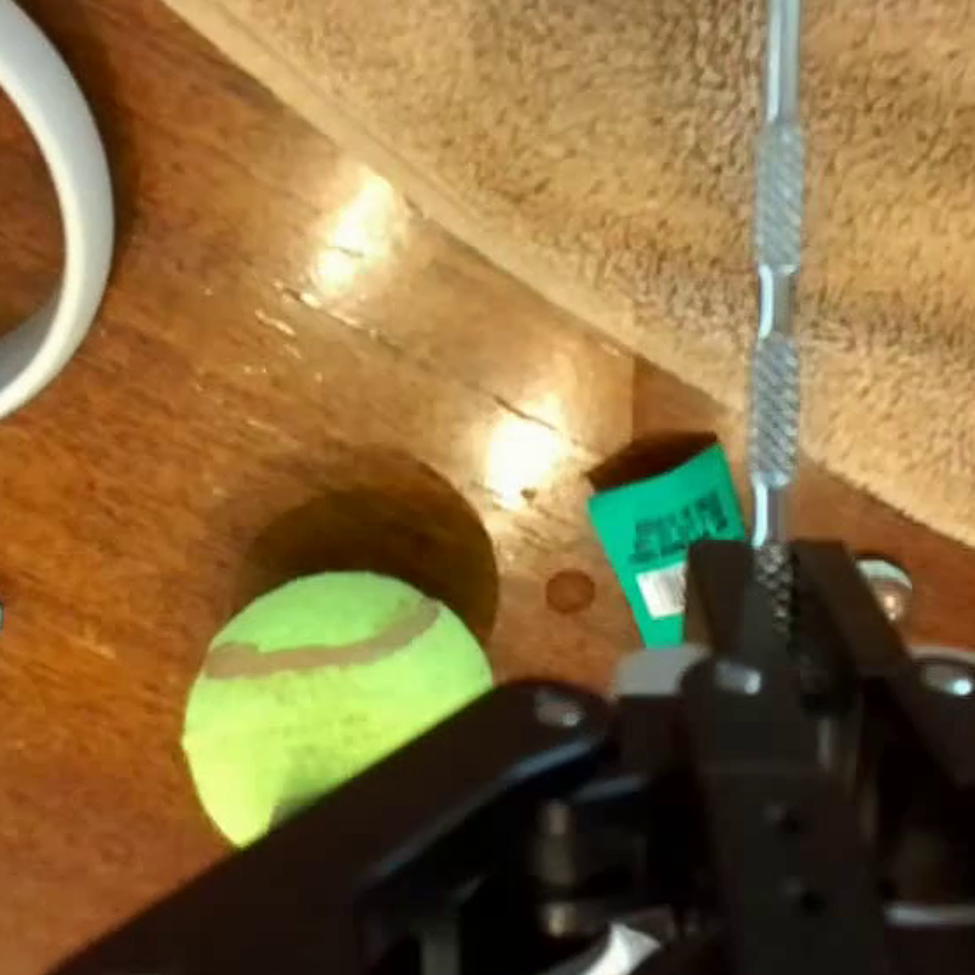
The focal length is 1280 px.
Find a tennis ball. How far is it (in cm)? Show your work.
Pixel: (346, 661)
Opposite edges: (188, 762), (439, 603)
Size in pixels = √((439 - 188)² + (762 - 603)²) = 297 px
Physical size ≈ 5.8 cm
Depth = focal length × physical size / size in pixels = 1280 × 5.8 / 297 = 25.0 cm
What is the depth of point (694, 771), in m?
0.108
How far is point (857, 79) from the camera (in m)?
0.235
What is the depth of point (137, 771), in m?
0.314
